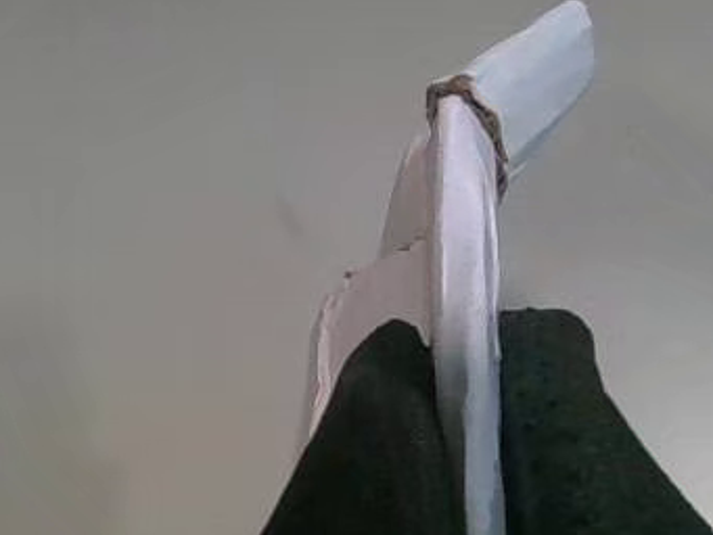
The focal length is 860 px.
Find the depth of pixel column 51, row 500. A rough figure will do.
19 cm
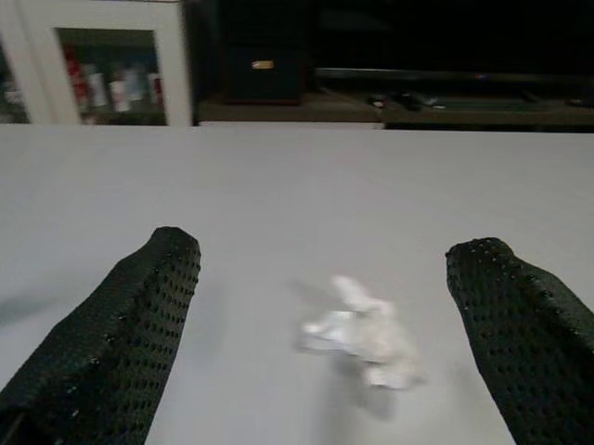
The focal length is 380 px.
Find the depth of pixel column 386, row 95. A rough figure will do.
115 cm
